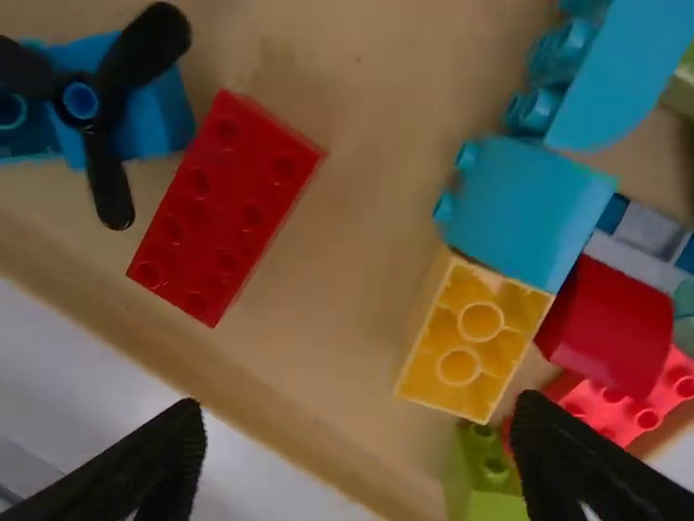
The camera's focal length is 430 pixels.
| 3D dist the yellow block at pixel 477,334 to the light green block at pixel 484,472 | 5 centimetres. |
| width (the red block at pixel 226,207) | 3 centimetres. |
